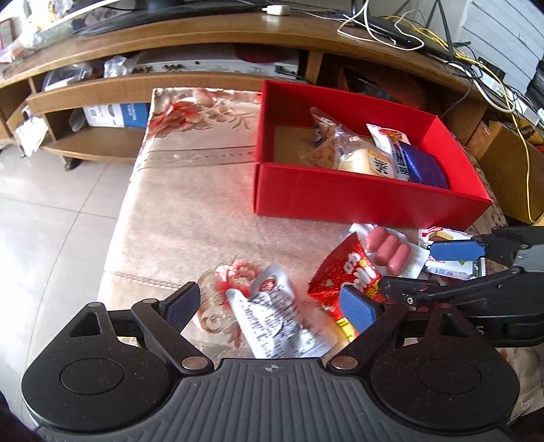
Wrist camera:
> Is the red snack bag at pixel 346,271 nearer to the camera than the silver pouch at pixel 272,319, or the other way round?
The silver pouch.
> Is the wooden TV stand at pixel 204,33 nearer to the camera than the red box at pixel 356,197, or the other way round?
The red box.
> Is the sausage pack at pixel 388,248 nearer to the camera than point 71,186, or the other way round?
The sausage pack at pixel 388,248.
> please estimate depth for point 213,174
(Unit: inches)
About 11.1 in.
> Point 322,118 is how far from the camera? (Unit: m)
About 0.313 m.
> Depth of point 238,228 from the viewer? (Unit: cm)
About 24.6 cm.
